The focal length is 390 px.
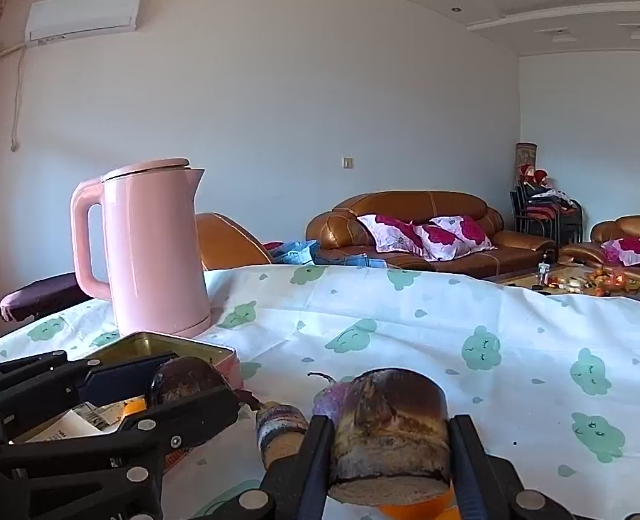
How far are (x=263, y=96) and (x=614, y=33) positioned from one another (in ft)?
11.481

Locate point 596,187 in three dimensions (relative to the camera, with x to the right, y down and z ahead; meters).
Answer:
(2.956, -0.942, 3.412)

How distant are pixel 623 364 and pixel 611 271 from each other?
203.1 centimetres

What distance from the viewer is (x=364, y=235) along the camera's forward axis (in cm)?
269.0

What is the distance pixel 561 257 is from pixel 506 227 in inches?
41.21

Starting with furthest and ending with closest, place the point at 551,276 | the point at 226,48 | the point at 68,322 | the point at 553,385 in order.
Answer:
the point at 226,48 > the point at 551,276 > the point at 68,322 > the point at 553,385

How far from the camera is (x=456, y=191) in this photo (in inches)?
147.38

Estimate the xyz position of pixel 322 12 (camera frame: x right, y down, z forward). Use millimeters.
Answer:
(-78, -2083, 2769)

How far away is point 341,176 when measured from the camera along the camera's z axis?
3101 mm

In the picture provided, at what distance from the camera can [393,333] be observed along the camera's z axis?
427mm

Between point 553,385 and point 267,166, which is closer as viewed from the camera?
point 553,385

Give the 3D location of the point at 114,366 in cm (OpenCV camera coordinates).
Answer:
(-10.0, 4.5, 16.1)

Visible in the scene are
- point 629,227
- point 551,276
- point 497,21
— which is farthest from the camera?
point 497,21

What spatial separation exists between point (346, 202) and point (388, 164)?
58.0cm

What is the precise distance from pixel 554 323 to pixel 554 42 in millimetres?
4600

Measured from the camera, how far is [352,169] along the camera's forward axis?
3134 millimetres

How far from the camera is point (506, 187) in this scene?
4.150m

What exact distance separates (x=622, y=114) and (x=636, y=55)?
79.2cm

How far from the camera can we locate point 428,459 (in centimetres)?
8.7

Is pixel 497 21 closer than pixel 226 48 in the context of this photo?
No

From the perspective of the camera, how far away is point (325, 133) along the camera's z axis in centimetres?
297.3

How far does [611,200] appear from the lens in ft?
10.737

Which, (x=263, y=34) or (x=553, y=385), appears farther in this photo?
(x=263, y=34)
